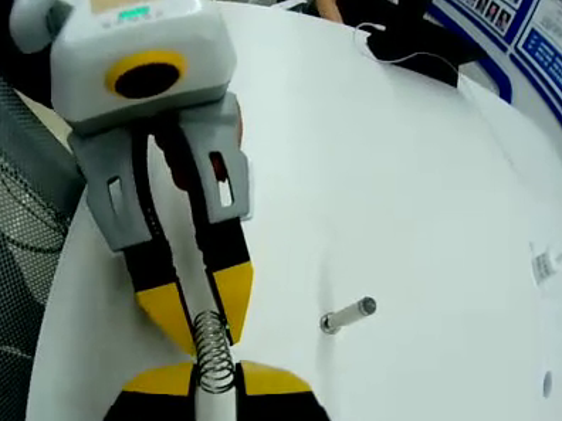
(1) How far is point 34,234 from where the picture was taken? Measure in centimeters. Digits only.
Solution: 18.5
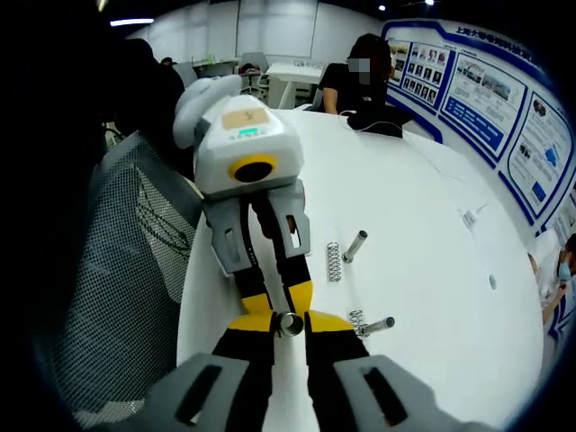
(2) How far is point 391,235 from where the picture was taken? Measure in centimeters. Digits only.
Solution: 28.3
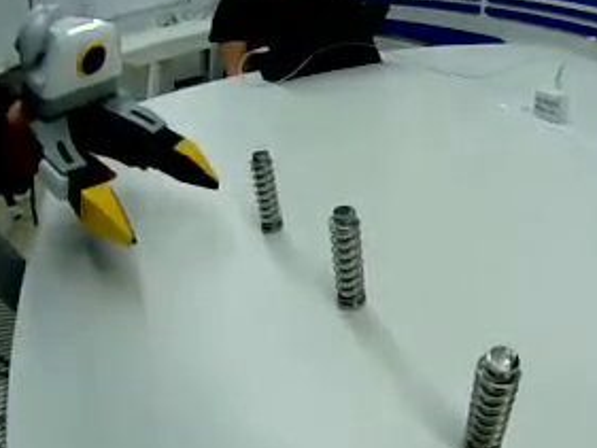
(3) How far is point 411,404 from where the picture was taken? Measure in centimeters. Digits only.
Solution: 18.1
